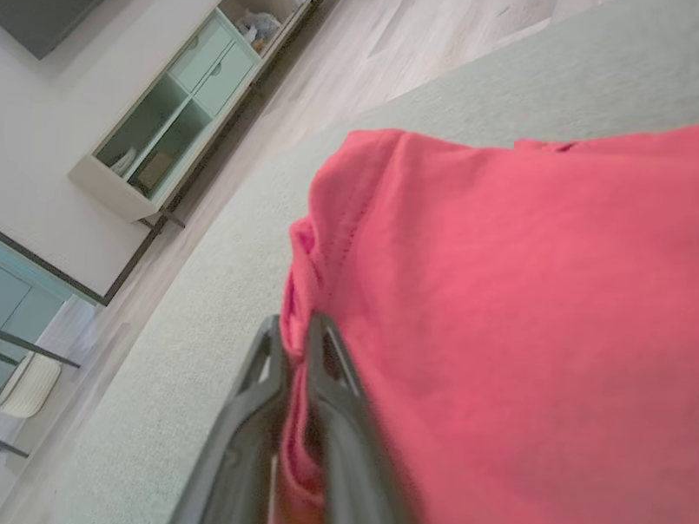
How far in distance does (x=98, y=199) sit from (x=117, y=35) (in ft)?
2.69

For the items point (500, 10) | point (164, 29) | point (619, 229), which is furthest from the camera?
point (164, 29)

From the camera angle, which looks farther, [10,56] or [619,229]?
[10,56]

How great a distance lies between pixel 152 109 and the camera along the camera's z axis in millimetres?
1995

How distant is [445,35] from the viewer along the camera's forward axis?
4.437ft

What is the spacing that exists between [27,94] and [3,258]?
0.82 m

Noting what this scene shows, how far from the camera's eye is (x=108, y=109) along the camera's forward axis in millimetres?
1973

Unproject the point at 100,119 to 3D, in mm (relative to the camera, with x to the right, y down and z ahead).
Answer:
(-1188, -688, 1950)

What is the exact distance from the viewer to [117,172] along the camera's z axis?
1.85m

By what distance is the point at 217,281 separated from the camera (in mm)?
368

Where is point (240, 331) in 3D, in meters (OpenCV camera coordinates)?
(-0.075, 0.048, 0.283)

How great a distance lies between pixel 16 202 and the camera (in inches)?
67.14

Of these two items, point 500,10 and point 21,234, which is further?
point 21,234

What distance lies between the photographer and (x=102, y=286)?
1.95 m

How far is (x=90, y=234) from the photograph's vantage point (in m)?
1.91

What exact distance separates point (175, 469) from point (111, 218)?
6.768 ft

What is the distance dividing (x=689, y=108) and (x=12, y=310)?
2.73 m

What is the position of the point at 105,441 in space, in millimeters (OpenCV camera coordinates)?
(-214, 157, 340)

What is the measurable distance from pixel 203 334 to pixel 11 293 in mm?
2438

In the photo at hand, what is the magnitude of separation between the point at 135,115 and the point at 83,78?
0.29 m

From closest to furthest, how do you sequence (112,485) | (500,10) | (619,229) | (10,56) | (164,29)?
(619,229)
(112,485)
(500,10)
(10,56)
(164,29)

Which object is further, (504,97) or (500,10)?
(500,10)

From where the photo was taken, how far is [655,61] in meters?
0.20
